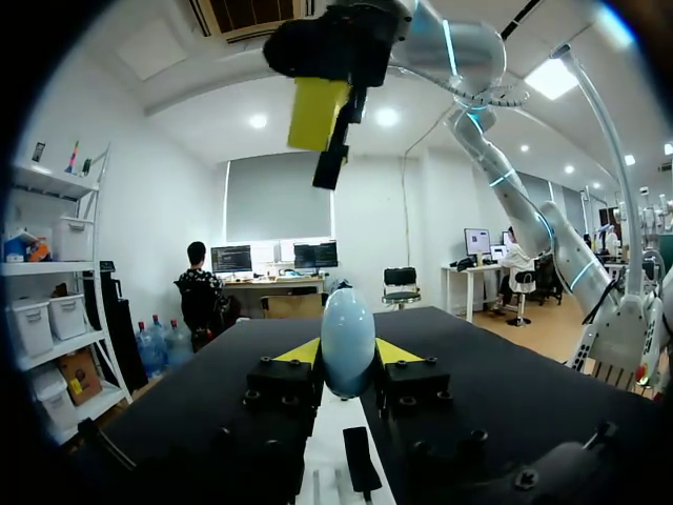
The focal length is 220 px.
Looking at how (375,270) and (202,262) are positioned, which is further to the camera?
(375,270)

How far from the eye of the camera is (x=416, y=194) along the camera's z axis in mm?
3025

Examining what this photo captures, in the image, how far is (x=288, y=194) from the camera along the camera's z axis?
286.1 centimetres

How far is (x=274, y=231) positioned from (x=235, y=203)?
2.489 ft

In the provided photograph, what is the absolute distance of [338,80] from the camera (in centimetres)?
7.9

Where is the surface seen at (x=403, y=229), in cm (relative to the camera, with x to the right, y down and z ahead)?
(77.5, -37.1, 298.2)

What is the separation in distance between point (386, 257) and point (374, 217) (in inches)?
22.08

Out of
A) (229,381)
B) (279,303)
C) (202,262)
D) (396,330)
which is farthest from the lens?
(202,262)

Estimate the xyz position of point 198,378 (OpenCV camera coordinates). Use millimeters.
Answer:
(-261, 213, 280)

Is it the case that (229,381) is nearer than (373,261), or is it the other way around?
(229,381)

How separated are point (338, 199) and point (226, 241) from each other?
1.663 metres

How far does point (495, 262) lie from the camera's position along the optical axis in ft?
7.986

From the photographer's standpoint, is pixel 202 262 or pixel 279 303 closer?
pixel 279 303

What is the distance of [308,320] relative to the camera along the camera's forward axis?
69.0cm

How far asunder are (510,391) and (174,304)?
2786mm

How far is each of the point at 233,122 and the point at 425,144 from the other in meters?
2.476

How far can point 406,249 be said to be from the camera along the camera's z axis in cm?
298.3

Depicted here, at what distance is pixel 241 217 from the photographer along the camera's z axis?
2796 millimetres

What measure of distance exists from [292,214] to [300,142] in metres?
2.893

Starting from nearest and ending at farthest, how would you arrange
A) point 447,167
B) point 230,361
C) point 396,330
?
1. point 230,361
2. point 396,330
3. point 447,167

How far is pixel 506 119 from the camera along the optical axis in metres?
1.719

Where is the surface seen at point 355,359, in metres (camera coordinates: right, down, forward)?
(0.004, 0.041, 0.082)

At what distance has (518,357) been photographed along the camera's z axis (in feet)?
0.908
